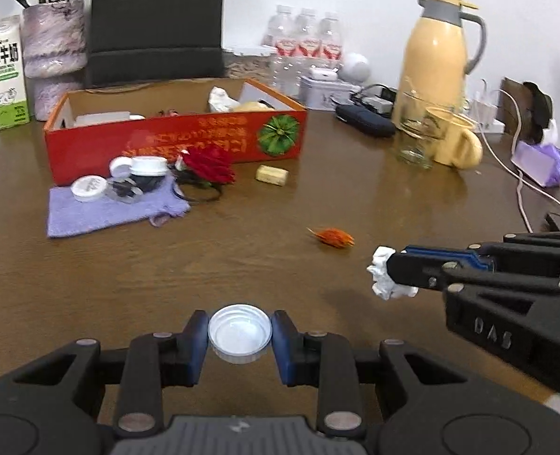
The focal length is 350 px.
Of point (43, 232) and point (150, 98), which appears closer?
point (43, 232)

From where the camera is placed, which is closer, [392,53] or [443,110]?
[443,110]

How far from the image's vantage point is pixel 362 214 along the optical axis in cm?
36.7

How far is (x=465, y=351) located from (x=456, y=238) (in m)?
0.159

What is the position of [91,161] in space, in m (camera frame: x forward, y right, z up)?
(0.346, -0.207, 0.074)

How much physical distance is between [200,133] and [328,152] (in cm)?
20.0

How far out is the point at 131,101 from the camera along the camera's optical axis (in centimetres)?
52.2

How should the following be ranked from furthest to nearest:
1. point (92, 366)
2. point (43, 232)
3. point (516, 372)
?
point (43, 232), point (516, 372), point (92, 366)

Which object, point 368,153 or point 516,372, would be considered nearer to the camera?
point 516,372

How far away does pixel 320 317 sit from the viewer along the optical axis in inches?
9.49

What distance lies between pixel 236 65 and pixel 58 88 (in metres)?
0.347

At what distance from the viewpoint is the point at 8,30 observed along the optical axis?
428 millimetres

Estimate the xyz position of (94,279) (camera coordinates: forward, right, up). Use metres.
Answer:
(0.238, -0.139, -0.040)

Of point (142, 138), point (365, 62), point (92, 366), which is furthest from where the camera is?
point (365, 62)

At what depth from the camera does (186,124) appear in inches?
14.68

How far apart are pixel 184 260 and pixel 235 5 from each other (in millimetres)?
633

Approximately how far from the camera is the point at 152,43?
54.6cm

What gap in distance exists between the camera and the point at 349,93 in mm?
721

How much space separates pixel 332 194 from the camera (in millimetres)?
397

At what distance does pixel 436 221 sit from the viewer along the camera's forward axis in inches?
14.83

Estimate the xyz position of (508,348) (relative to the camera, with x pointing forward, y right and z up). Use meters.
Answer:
(0.095, 0.078, -0.039)

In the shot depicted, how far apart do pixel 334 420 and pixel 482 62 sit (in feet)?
4.164

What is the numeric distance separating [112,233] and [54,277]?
0.071 meters
